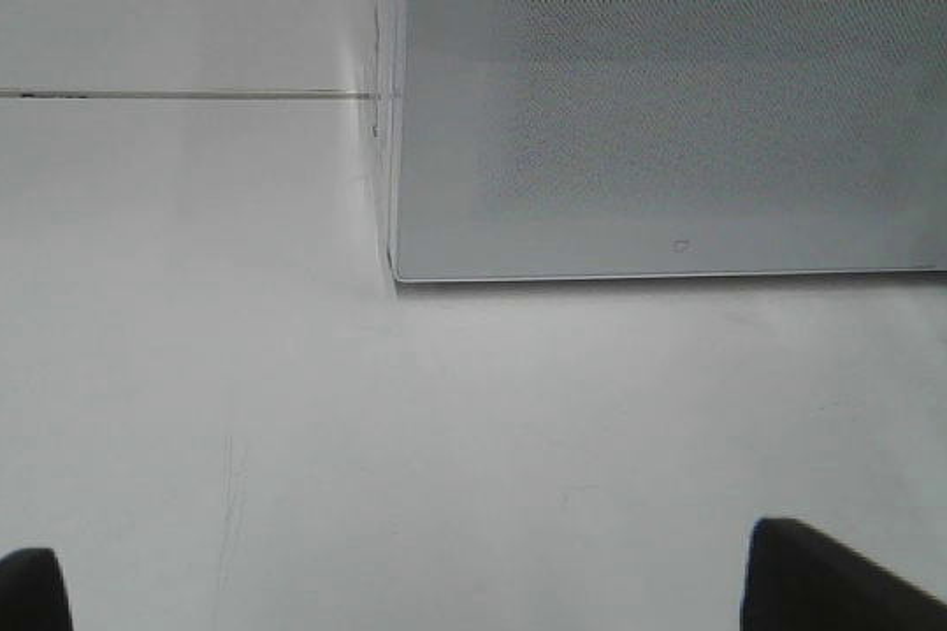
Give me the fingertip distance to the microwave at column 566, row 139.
15.1 in.

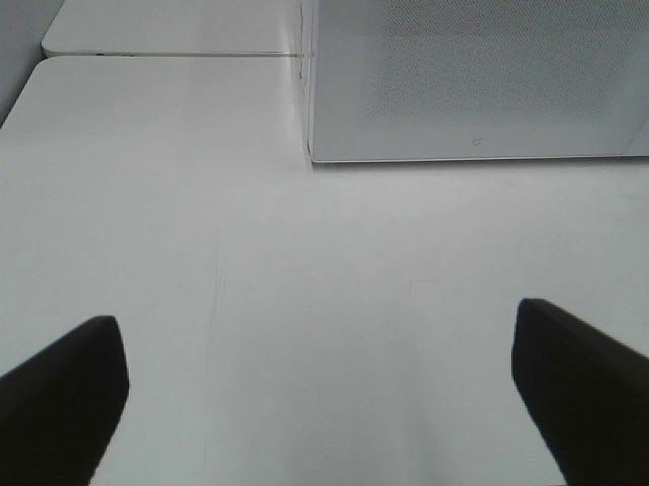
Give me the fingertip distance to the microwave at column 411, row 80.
15.1 in.

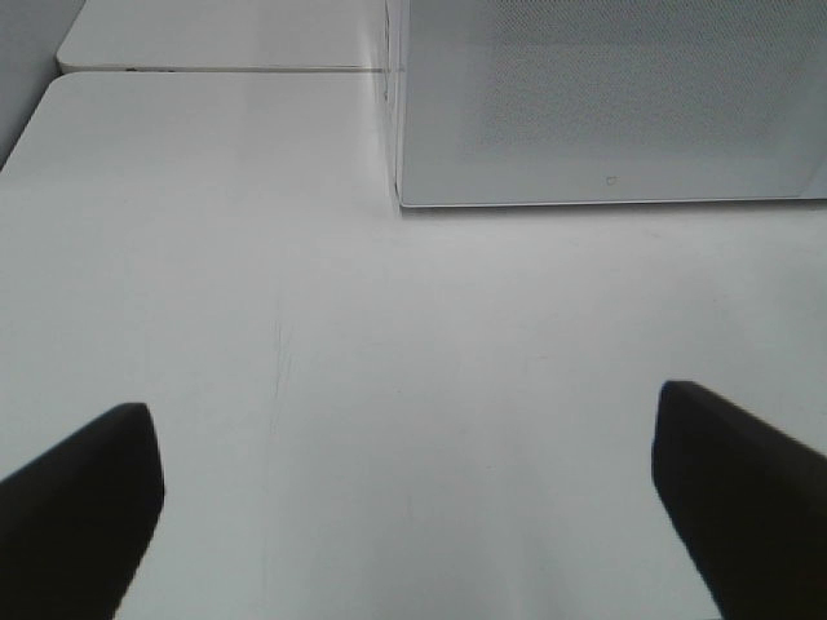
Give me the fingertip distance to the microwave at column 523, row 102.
15.0 in.

